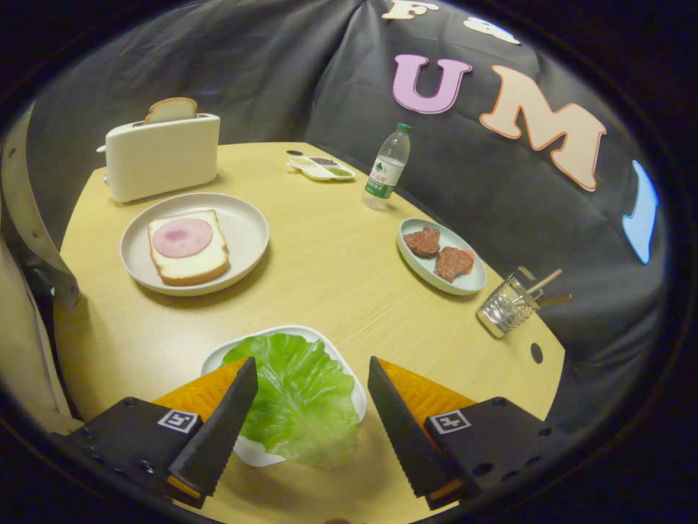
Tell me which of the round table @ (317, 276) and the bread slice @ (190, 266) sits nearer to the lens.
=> The bread slice
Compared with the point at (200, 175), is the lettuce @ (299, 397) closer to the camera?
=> Yes
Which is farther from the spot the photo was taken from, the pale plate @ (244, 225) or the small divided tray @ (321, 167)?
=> The small divided tray
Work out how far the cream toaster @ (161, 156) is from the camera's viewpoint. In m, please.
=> 0.265 m
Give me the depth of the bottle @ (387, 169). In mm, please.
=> 450 mm
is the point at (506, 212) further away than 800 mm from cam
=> No
